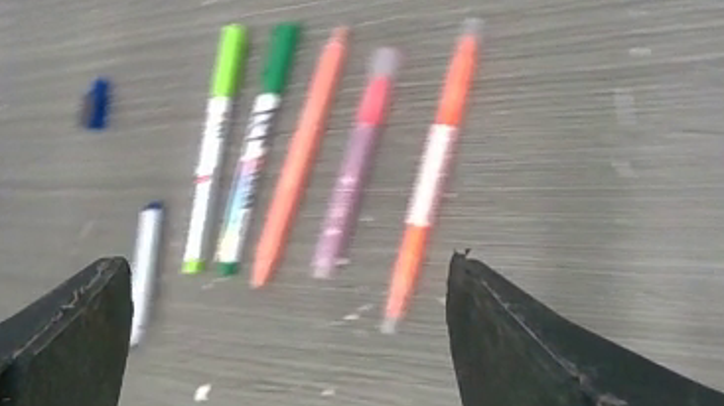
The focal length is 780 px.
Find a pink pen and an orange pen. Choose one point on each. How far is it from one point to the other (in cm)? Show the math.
Pink pen: at (346, 198), depth ≈ 38.4 cm
Orange pen: at (306, 138), depth ≈ 40.4 cm
Offset in the image plane ≈ 3.6 cm
Depth offset = 40.4 − 38.4 = 2.0 cm
Straight-line distance = √(offset in the image plane² + depth offset²) = √(3.6² + 2.0²) = 4.1 cm
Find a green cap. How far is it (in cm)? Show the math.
Position in the image: (231, 54)
Edge pixels: (222, 95), (237, 24)
Apparent size = √((237 − 222)² + (95 − 24)²) = 73 px
Actual size ≈ 4.2 cm
Distance from the camera = focal length × actual size ÷ apparent size = 780 × 4.2 ÷ 73 = 44.9 cm
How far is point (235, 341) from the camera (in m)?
0.41
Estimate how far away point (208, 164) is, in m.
0.44
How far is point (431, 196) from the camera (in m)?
0.36
